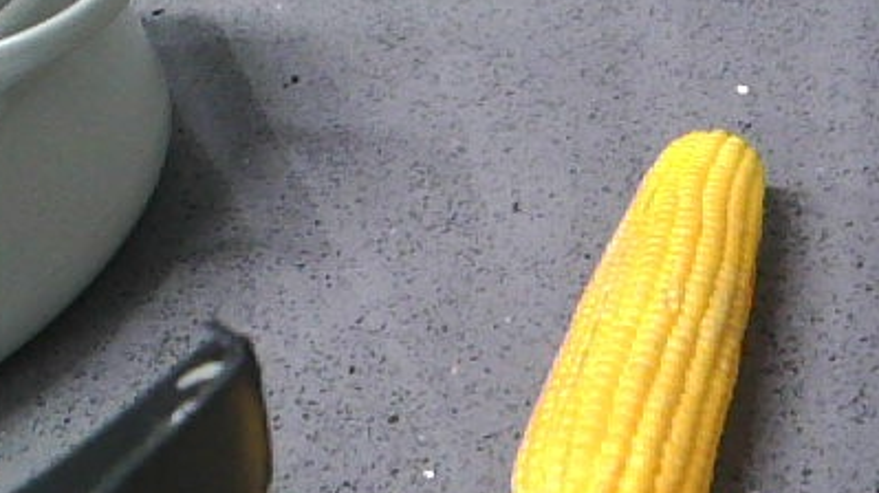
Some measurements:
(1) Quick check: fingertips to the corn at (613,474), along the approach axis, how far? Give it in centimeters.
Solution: 11.9 centimeters.
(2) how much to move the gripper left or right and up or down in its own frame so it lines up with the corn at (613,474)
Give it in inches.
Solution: 0.4 inches to the right / 4.2 inches down.
